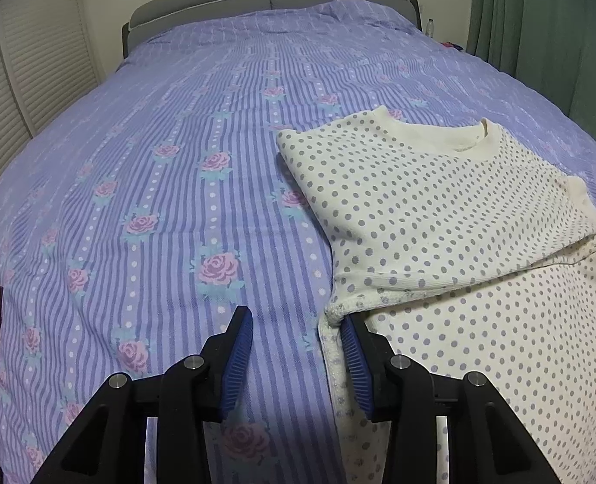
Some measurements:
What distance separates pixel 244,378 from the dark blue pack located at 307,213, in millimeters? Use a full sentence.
I don't see the dark blue pack anywhere in the frame.
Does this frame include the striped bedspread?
yep
